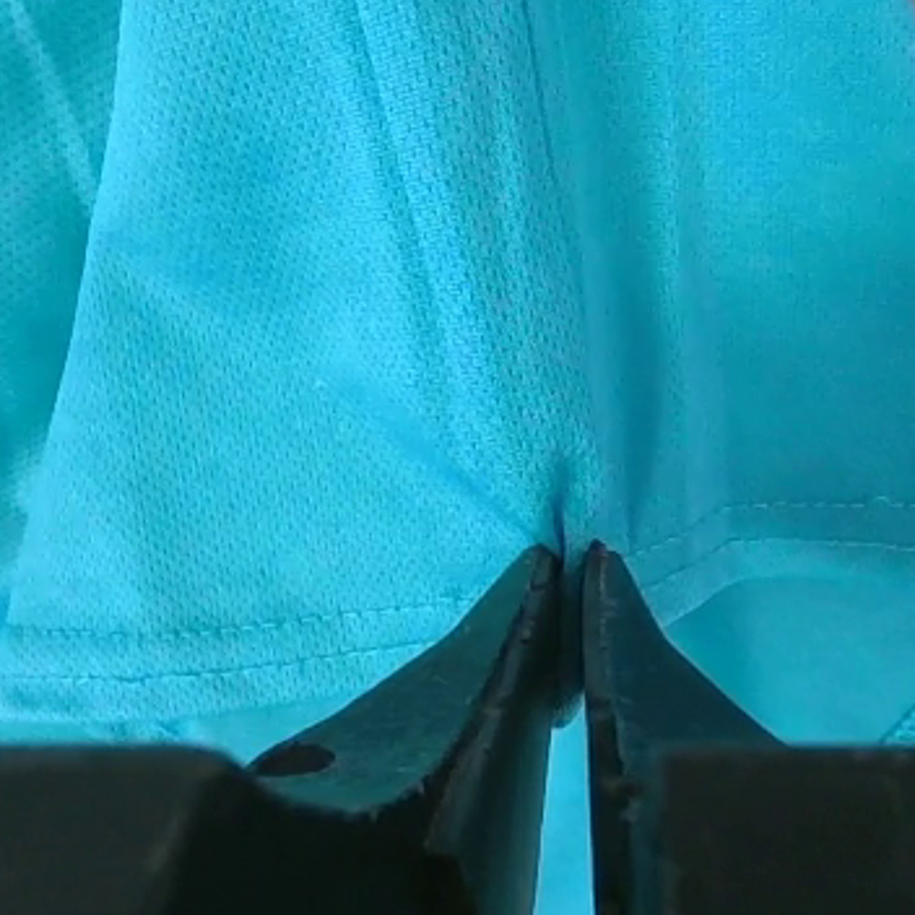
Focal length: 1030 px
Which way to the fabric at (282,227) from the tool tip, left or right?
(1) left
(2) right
1
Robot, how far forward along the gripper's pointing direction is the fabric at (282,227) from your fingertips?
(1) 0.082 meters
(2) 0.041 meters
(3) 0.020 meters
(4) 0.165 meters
2
